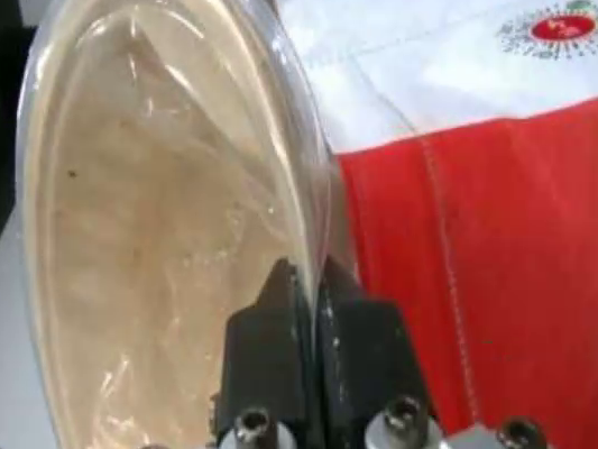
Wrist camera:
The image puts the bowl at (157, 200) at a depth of 18.1 centimetres.
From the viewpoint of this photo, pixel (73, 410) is 19.7 centimetres away.
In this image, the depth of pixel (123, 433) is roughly 19.5 centimetres.
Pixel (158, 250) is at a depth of 18.8 centimetres.
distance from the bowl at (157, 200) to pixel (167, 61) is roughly 4.1 centimetres
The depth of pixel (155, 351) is 19.5 centimetres.
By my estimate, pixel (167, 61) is 15.4 centimetres from the camera.
